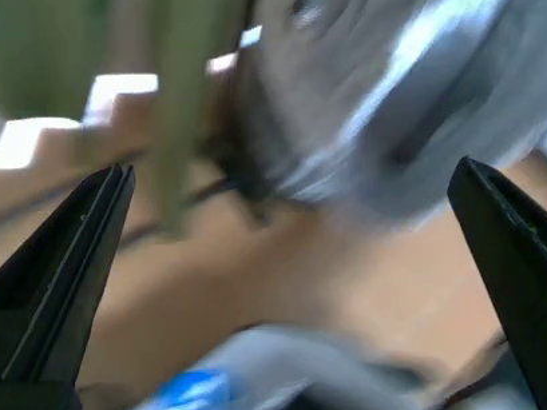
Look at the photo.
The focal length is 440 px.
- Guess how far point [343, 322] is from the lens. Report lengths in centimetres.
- approx. 89.3 cm
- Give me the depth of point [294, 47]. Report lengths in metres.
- approx. 0.615 m
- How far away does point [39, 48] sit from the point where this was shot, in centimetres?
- approx. 37.1 cm
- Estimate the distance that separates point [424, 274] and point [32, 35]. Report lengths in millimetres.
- approx. 884 mm
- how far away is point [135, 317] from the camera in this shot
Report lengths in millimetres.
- approx. 797 mm
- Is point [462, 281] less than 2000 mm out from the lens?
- yes
